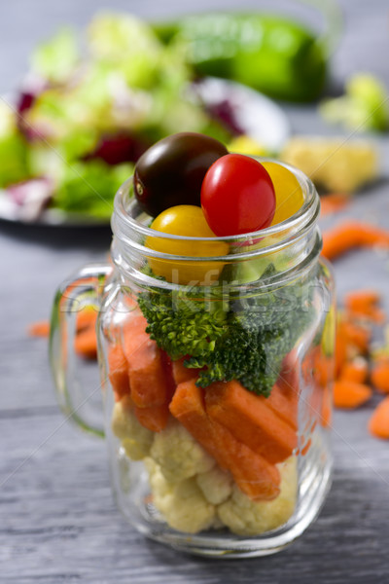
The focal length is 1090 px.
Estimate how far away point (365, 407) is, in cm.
46.1
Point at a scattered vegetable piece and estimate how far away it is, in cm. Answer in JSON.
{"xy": [333, 162], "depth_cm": 63.6}
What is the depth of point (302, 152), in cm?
64.0
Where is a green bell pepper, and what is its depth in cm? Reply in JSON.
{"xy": [251, 52], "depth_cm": 81.5}
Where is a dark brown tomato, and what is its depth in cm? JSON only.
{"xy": [174, 170], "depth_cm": 35.1}
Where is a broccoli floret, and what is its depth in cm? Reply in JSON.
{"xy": [229, 331], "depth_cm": 35.0}
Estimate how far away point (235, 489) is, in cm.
37.2
